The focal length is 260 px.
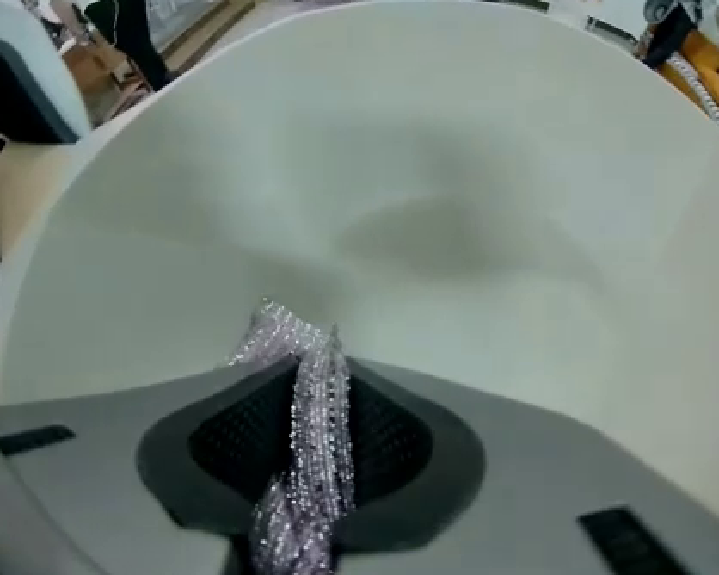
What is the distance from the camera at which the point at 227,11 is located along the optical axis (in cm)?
172.2

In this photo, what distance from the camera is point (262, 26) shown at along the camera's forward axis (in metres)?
1.640

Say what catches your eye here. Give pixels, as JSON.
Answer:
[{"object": "silvery mesh scrubber", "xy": [308, 424]}]

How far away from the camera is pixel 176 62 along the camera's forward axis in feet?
4.544

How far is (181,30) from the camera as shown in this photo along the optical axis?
4.751 ft

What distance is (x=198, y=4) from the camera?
1634 millimetres
